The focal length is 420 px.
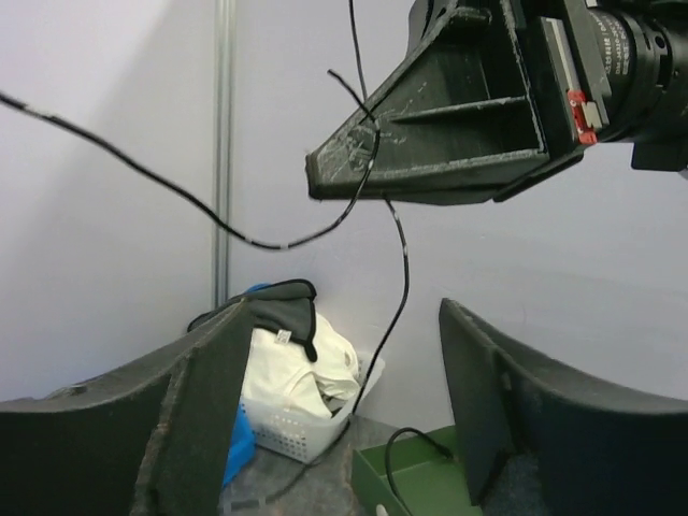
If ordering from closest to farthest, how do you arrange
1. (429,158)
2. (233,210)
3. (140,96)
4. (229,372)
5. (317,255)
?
(229,372) < (429,158) < (140,96) < (317,255) < (233,210)

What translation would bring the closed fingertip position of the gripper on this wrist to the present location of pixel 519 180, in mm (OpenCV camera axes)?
(67, -49, 13)

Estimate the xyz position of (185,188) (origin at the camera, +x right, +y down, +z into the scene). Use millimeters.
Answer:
(-313, -135, 798)

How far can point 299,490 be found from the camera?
605 mm

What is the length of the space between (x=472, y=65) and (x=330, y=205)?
64.8 cm

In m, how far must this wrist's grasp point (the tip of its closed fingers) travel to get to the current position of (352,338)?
0.701

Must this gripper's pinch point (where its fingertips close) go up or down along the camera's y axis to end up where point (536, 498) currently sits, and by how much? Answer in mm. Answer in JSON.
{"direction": "down", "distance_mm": 26}

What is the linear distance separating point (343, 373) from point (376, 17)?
24.39 inches

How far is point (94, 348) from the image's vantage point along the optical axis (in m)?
0.668

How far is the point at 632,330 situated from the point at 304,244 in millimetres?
579

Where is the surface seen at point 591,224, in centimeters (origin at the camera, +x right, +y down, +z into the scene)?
(36.9, -5.4, 63.8)

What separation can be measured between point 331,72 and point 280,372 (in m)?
0.531

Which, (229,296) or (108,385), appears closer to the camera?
(108,385)

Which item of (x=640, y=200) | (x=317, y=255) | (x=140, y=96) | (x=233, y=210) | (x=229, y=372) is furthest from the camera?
(x=233, y=210)

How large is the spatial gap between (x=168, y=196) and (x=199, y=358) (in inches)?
29.09

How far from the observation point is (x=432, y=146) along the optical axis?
0.150 m

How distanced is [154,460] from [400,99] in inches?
5.16

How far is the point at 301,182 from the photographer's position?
822mm

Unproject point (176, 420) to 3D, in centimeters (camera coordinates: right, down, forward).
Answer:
(-3.7, 3.4, 8.9)

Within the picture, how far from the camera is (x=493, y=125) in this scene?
0.159 metres

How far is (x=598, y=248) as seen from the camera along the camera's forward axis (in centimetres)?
64.0

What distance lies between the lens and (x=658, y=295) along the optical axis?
2.035 feet

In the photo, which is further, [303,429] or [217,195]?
[217,195]

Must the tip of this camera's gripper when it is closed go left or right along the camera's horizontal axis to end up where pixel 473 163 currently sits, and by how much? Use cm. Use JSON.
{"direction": "right", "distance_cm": 4.4}

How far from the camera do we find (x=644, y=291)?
0.627 m

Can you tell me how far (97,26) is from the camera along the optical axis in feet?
1.974

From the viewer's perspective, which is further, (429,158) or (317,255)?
(317,255)
